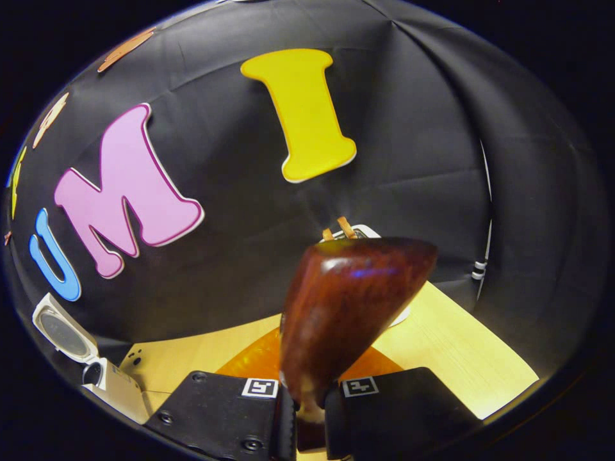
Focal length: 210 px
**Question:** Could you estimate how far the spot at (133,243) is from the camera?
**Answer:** 12.7 in.

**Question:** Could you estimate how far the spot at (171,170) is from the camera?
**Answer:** 11.6 in.

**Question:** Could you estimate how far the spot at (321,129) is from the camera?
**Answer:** 12.9 in.

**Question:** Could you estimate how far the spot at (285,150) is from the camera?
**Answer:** 13.2 in.

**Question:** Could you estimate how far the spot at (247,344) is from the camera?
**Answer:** 17.1 in.

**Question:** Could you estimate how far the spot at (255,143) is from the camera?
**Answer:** 12.5 in.

